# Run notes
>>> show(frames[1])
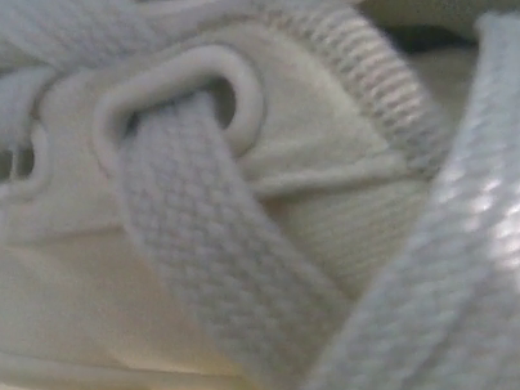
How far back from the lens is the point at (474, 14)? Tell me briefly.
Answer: Estimated at 8.1 cm.
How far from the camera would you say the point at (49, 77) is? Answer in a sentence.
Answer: Its depth is about 7.6 cm.
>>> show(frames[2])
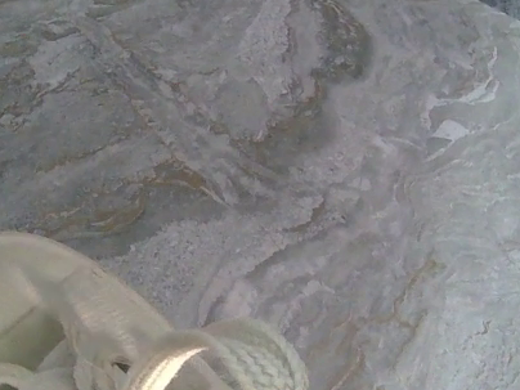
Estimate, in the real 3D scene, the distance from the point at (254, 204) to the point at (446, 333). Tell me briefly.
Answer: About 13.7 cm, straight-line.
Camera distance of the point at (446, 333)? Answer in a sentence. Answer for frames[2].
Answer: It's roughly 28.6 cm from the lens.
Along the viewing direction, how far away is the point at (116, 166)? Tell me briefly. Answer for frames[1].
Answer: 6.9 cm.
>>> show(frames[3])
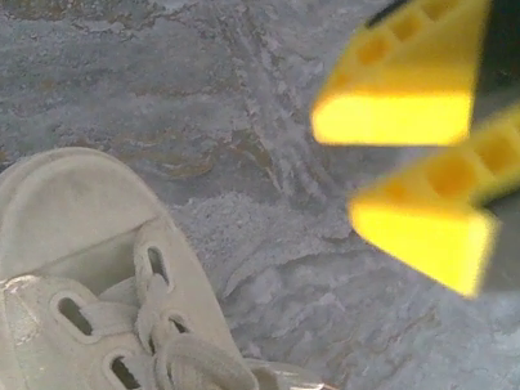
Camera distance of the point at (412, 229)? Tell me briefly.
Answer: Around 12.8 cm.
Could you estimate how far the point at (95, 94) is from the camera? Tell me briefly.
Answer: 28.5 cm, roughly.
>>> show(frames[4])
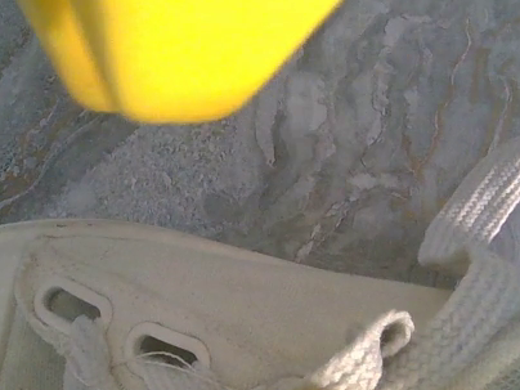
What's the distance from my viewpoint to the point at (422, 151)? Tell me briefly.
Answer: Approximately 17.6 cm.
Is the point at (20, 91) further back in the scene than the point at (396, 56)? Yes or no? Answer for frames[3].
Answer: yes
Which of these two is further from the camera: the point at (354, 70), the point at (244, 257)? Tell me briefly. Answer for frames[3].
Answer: Farther: the point at (244, 257)
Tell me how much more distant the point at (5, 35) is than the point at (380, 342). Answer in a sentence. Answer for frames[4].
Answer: It's 13.5 cm deeper.
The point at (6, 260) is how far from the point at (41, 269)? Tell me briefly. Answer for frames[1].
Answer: Around 0.6 cm.
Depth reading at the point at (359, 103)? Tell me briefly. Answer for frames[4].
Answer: About 18.6 cm.
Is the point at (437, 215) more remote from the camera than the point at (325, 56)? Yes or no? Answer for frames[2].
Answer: no
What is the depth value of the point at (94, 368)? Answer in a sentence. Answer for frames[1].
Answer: That's 7.9 cm.
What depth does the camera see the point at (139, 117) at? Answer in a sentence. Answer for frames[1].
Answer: It's 7.0 cm away.
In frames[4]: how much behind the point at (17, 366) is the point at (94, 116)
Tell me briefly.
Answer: Looks like 7.9 cm.
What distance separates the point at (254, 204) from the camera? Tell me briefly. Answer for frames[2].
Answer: Depth: 31.0 cm.
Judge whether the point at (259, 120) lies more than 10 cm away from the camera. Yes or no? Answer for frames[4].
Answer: yes
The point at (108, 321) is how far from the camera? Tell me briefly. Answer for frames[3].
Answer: Around 18.2 cm.
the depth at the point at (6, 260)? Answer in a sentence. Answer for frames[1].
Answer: The camera is 7.7 cm from the point at (6, 260).
